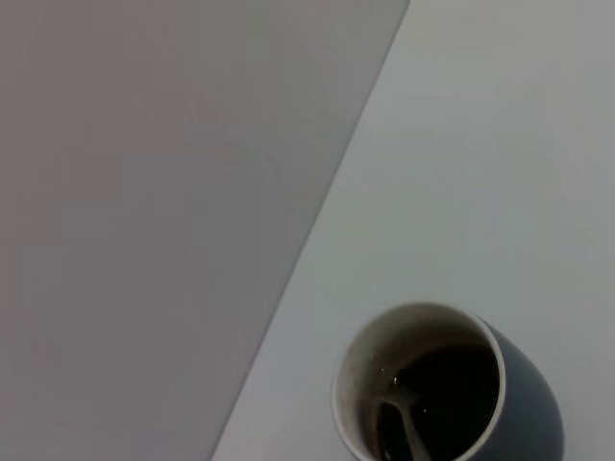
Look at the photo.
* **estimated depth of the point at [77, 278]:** 31.5 cm
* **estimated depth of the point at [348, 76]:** 50.6 cm
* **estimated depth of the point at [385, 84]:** 52.4 cm
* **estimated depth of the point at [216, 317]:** 40.3 cm
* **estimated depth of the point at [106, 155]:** 31.9 cm
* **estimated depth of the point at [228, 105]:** 39.1 cm
